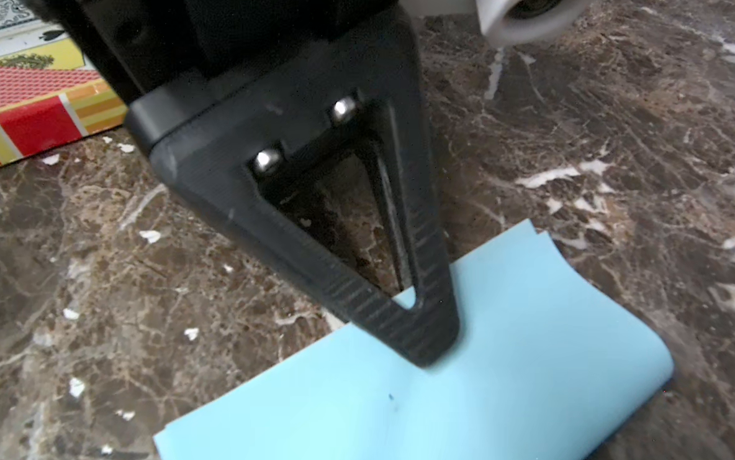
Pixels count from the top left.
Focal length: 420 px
Please tell me the depth of the surface at (74, 383) as seen from the camera. I need it in cm. A rough figure will do. Say it as you would aloud. -> Twelve centimetres.
I need to know which is nearer the camera, the surface at (290, 235) or the surface at (154, 221). -> The surface at (290, 235).
What distance is the surface at (664, 206) from the camera at, in cm? A rough figure will do. Say it as you would aloud. -> Sixteen centimetres.
